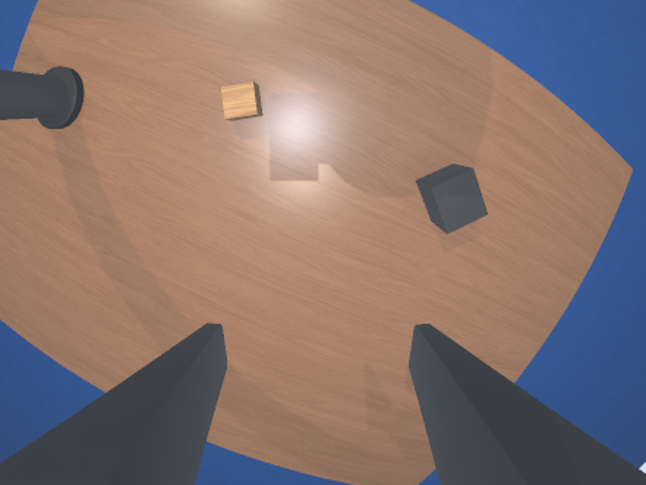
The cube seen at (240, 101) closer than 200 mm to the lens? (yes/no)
No
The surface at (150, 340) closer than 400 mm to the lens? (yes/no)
No
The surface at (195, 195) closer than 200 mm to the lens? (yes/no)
No
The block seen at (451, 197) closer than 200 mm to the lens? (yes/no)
No
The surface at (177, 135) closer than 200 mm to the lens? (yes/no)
No
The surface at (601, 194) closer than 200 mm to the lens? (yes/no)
No
